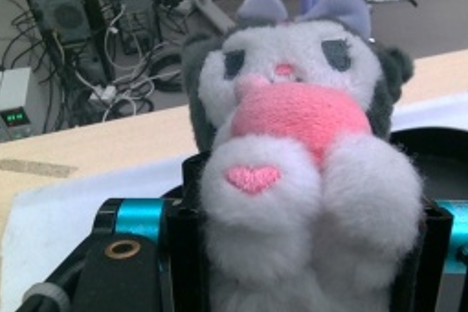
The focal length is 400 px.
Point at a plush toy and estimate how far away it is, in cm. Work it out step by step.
Location: (311, 188)
Opposite edges: (201, 185), (411, 167)
Span in pixels = sqrt((411 - 201)^2 + (185 - 167)^2) = 211 px
Real span: about 3.8 cm
Distance = focal length * real span / span in pixels = 400 * 3.8 / 211 = 7.2 cm
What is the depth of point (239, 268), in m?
0.070
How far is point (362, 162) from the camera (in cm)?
6.9
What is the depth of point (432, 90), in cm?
39.2
